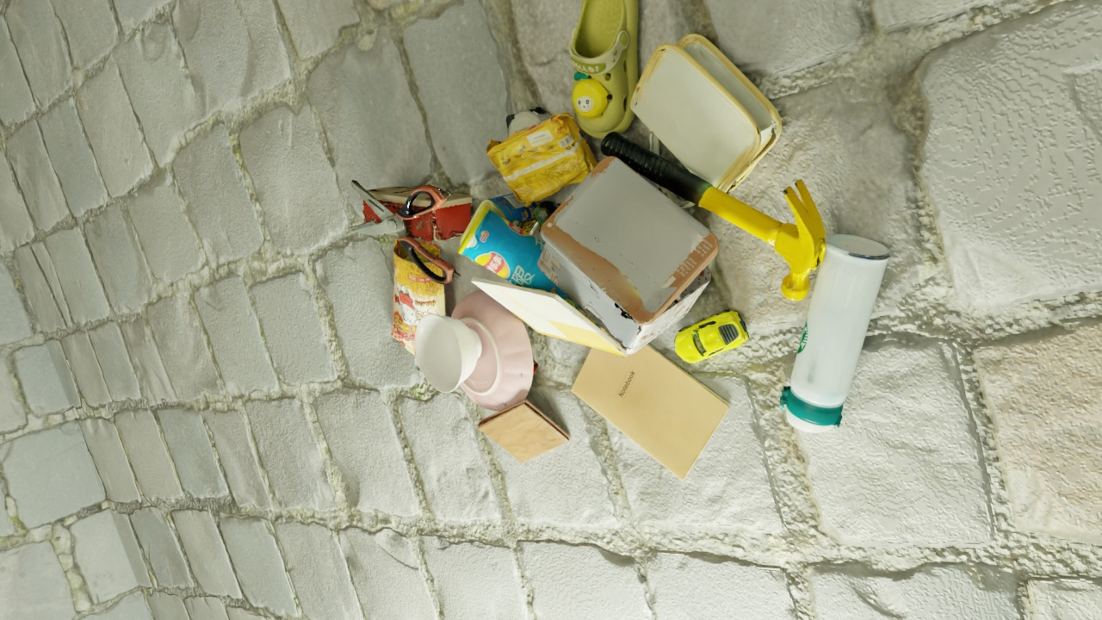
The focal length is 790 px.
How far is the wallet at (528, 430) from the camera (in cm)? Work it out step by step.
Edge pixels: (478, 424), (568, 440)
Real size ≈ 14.1 cm
Apparent size = √((568 - 478)² + (440 - 424)²) = 91 px
Depth = focal length × real size / apparent size = 790 × 14.1 / 91 = 122.4 cm
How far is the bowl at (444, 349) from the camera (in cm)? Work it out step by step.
Edge pixels: (447, 316), (447, 392)
Real size ≈ 11.3 cm
Apparent size = 392 - 316 = 76 px
Depth = focal length × real size / apparent size = 790 × 11.3 / 76 = 117.5 cm
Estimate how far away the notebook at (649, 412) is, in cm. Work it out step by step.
Edge pixels: (588, 353), (707, 442)
Real size ≈ 20.5 cm
Apparent size = √((707 - 588)² + (442 - 353)²) = 149 px
Depth = focal length × real size / apparent size = 790 × 20.5 / 149 = 108.7 cm
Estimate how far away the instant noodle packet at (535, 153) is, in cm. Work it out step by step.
Edge pixels: (502, 178), (585, 139)
Real size ≈ 11.8 cm
Apparent size = √((585 - 502)² + (178 - 139)²) = 92 px
Depth = focal length × real size / apparent size = 790 × 11.8 / 92 = 101.3 cm
